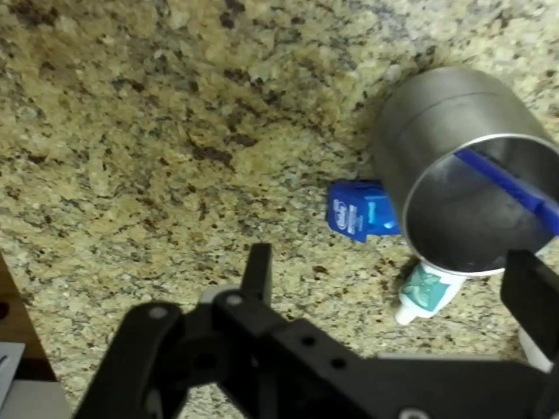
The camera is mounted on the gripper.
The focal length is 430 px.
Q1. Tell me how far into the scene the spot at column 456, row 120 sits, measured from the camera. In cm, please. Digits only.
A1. 18.6

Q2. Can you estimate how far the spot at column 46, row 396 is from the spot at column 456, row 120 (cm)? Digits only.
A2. 214.7

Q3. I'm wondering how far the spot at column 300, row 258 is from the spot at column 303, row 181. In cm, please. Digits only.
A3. 7.6

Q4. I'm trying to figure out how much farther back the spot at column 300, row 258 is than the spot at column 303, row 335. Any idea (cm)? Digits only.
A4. 26.7

